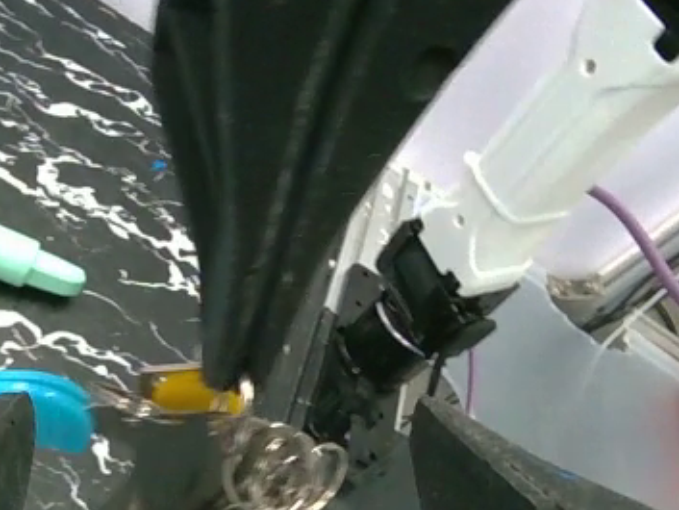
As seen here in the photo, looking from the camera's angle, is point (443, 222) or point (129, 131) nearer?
point (443, 222)

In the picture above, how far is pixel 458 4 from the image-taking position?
0.380 ft

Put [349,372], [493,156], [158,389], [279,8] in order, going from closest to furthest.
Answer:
1. [279,8]
2. [158,389]
3. [493,156]
4. [349,372]

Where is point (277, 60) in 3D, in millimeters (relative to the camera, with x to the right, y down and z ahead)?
(-10, -30, 119)

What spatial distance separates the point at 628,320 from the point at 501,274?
409 millimetres

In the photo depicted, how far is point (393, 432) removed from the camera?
577 millimetres

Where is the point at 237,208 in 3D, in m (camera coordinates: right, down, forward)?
(-0.018, -0.008, 0.135)

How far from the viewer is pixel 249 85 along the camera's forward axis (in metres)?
0.121

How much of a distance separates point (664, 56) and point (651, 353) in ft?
1.989

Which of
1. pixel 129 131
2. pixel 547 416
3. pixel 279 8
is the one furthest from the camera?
pixel 547 416

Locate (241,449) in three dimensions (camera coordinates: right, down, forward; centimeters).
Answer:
(-2.2, 4.5, 16.9)

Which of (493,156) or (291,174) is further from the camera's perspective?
(493,156)

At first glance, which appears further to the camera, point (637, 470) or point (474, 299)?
point (637, 470)

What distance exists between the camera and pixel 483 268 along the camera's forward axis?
0.488m

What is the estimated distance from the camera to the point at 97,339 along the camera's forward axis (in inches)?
18.89

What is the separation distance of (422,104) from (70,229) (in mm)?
447

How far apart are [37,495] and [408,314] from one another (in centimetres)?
27.5

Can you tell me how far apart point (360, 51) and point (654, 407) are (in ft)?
2.656

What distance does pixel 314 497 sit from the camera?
7.72 inches

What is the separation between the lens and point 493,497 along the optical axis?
10.2 cm

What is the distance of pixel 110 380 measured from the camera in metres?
0.466

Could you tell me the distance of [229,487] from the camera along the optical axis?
17.2 centimetres

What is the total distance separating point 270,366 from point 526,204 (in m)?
0.320
